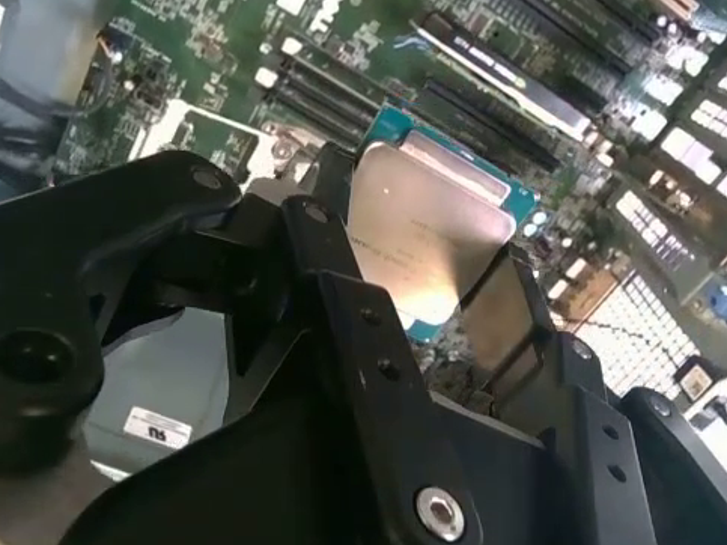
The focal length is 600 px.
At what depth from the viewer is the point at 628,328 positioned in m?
0.31

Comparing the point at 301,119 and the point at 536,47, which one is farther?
the point at 301,119

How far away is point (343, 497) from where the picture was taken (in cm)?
6.9

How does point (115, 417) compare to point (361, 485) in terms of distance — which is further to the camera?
point (115, 417)

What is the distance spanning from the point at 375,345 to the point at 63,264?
0.134 ft

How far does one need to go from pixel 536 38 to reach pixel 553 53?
0.01m

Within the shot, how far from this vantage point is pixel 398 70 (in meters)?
0.32

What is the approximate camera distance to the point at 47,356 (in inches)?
2.66

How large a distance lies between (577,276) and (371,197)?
0.26 m

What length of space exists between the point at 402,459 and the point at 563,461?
3.1cm

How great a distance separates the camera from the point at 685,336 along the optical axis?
0.27m

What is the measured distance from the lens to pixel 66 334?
0.07 metres

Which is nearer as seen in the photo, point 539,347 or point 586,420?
point 586,420

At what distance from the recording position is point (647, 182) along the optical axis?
0.974ft

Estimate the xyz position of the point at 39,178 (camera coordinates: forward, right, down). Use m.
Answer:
(0.370, -0.196, -0.058)

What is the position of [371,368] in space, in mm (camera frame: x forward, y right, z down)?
(77, 1, 12)

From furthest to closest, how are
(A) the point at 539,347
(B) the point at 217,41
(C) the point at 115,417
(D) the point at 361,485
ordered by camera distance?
(B) the point at 217,41 → (C) the point at 115,417 → (A) the point at 539,347 → (D) the point at 361,485

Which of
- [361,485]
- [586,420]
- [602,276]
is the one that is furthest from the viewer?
[602,276]

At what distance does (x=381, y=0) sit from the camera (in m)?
0.30

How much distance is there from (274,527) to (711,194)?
0.28 metres

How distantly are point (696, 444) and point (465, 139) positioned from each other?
0.833ft

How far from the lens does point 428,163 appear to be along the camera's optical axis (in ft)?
0.45

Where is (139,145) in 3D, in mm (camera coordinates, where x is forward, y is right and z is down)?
(302, -112, -64)
